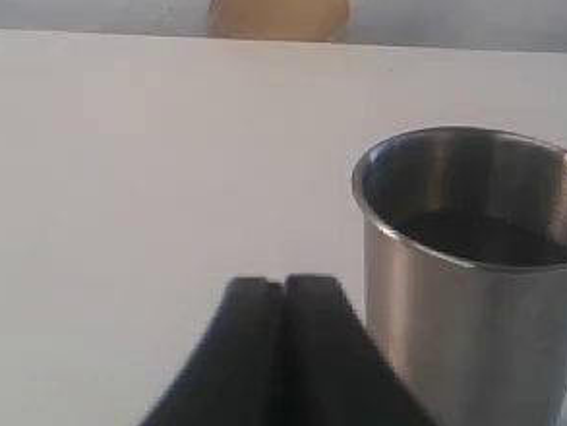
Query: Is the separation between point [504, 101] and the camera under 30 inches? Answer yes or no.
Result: yes
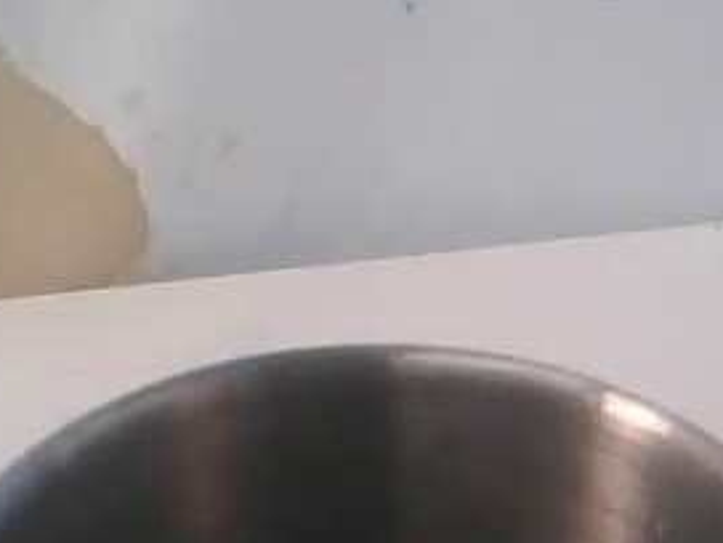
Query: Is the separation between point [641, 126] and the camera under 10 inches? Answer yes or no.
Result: no
